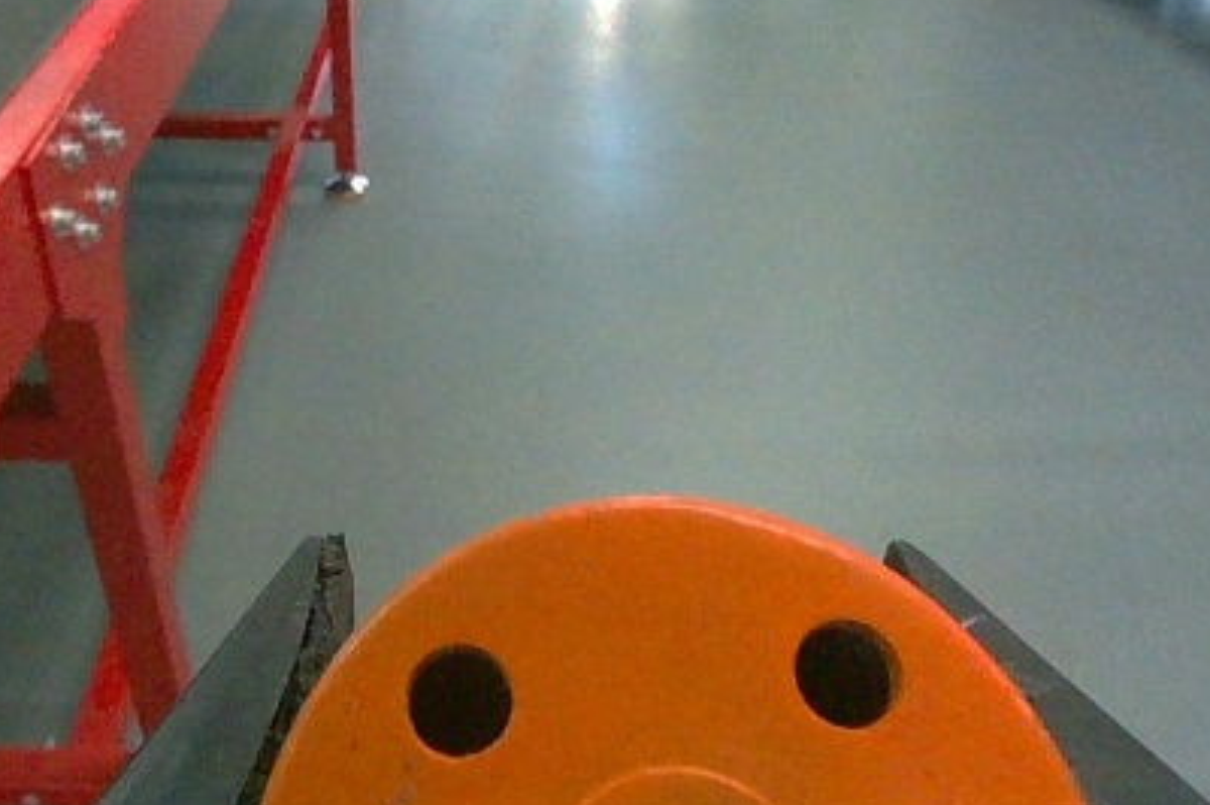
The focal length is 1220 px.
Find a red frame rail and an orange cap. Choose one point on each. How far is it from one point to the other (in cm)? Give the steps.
Red frame rail: at (107, 143), depth: about 76.3 cm
Orange cap: at (685, 779), depth: about 6.3 cm
Difference across the image: about 28.0 cm
Depth difference = 76.3 - 6.3 = 70.0 cm
Distance = sqrt(difference across the image^2 + depth difference^2) = sqrt(28.0^2 + 70.0^2) = 75.4 cm
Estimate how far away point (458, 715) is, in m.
0.068
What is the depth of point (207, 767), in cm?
6.9
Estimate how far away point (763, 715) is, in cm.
6.4
